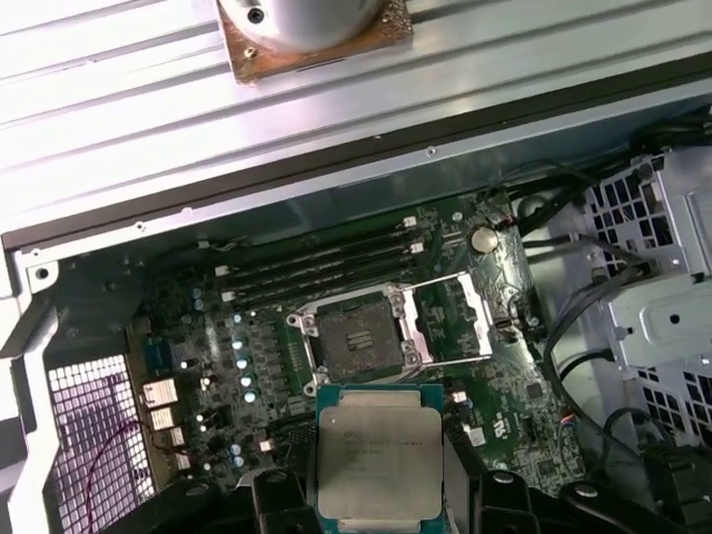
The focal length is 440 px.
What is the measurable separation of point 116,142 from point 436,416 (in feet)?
1.187

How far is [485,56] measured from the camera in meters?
0.376

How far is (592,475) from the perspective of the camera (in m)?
0.331

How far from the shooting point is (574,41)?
0.373 meters

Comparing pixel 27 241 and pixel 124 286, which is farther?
pixel 124 286

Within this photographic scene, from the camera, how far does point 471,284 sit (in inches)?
11.77

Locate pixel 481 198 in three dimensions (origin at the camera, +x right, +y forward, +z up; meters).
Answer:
(0.101, 0.349, 0.058)

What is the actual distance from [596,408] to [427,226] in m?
0.200

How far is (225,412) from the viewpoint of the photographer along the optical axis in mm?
342

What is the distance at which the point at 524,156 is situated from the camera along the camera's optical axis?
28.3 centimetres

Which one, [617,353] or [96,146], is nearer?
[617,353]

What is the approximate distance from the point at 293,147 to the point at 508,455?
30.2 cm

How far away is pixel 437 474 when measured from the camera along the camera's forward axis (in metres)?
0.150

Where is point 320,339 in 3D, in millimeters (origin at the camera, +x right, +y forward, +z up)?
(-25, 342, -53)

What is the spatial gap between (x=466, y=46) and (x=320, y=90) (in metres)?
0.131

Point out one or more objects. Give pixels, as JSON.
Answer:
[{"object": "cpu cover", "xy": [477, 317]}]

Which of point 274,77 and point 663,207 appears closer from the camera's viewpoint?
point 663,207

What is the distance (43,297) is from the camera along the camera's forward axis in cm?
20.9
